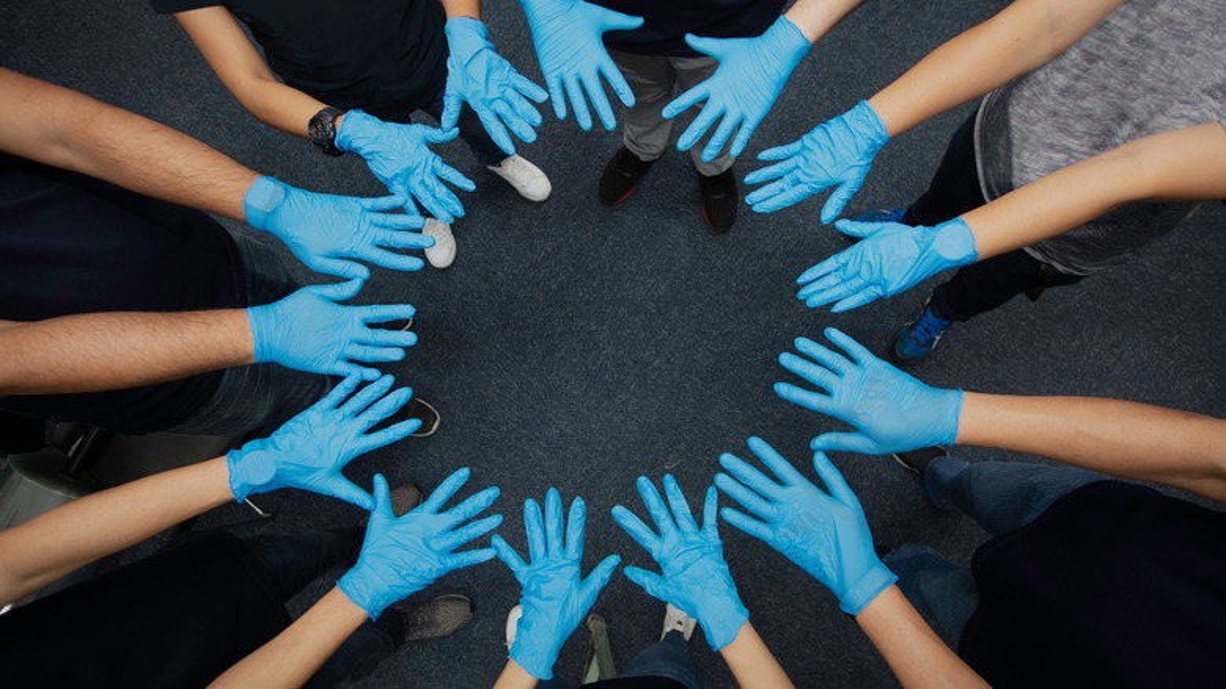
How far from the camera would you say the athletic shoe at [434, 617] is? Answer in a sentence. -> From where the picture was taken, the athletic shoe at [434, 617] is about 133.7cm away.
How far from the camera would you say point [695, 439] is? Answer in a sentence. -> From where the picture was taken, point [695, 439] is about 142.5cm away.
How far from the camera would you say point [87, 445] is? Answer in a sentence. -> From where the picture was taken, point [87, 445] is about 118.6cm away.
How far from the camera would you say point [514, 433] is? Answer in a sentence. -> From where the picture was taken, point [514, 433] is about 144.4cm away.
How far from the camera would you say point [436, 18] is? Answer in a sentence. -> From where the picture was taken, point [436, 18] is about 115.5cm away.
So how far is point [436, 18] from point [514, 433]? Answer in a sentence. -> The distance separating point [436, 18] and point [514, 433] is roughly 82.0cm.
